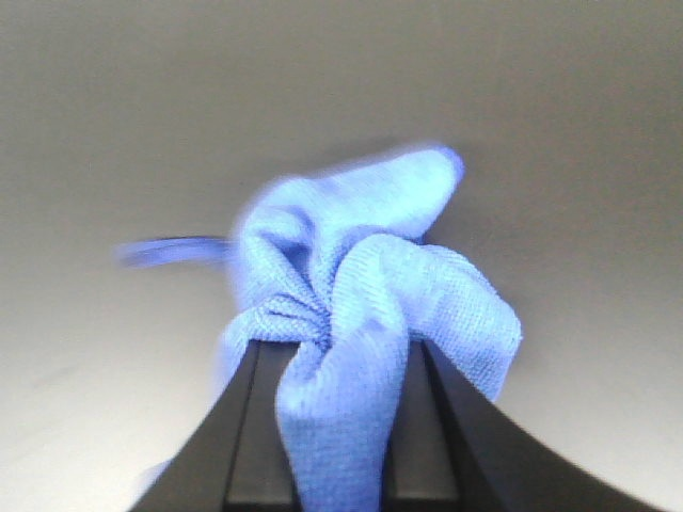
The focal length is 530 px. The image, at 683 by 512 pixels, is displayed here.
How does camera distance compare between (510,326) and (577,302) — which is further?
(577,302)

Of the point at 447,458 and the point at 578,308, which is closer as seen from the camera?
the point at 447,458

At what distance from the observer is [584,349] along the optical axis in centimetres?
15.8

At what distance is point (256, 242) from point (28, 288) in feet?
0.29

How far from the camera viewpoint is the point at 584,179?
165mm

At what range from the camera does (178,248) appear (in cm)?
16.9

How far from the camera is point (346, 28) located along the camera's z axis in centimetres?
17.8

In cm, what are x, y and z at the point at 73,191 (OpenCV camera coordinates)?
(-8.8, -1.6, 17.6)

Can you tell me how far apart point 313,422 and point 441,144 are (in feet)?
0.37

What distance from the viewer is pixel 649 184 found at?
0.16m

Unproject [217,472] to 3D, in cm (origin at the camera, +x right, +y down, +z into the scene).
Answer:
(-1.7, 3.2, 7.4)

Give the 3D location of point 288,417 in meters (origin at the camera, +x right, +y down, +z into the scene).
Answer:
(-0.008, 0.027, 0.081)

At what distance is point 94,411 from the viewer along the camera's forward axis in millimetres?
165

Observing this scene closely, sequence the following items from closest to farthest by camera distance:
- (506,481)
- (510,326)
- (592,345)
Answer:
(506,481)
(510,326)
(592,345)

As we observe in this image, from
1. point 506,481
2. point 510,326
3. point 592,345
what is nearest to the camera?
point 506,481

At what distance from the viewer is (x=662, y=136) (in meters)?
0.17

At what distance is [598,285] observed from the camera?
0.16 metres

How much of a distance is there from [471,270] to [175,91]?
113 millimetres

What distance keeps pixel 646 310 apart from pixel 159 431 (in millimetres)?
160

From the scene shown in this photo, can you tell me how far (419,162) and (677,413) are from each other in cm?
10.8

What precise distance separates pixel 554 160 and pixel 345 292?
0.304 ft

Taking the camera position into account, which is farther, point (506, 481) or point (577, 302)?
point (577, 302)

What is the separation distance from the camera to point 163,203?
0.17 meters
